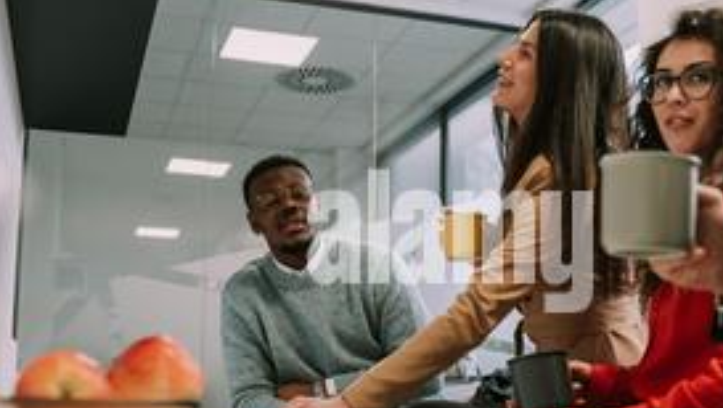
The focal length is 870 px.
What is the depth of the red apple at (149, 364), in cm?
71.3
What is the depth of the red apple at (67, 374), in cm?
66.7
